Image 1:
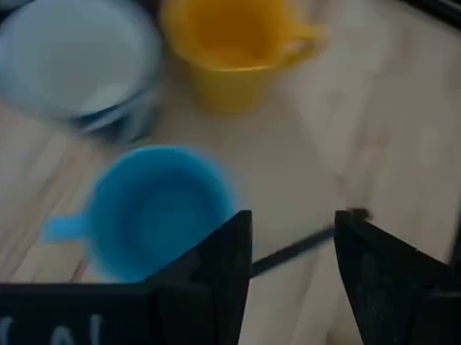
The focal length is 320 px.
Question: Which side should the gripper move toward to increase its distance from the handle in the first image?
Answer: left

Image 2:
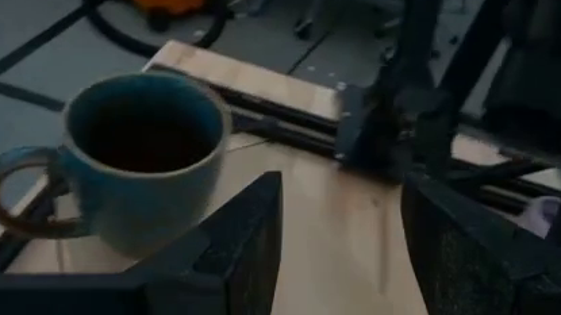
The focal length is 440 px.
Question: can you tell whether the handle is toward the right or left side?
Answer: left

